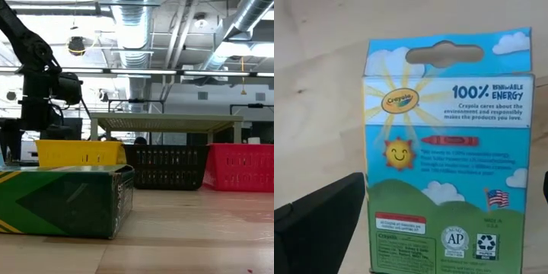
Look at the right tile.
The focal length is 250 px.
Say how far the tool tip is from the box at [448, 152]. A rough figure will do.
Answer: 2 centimetres
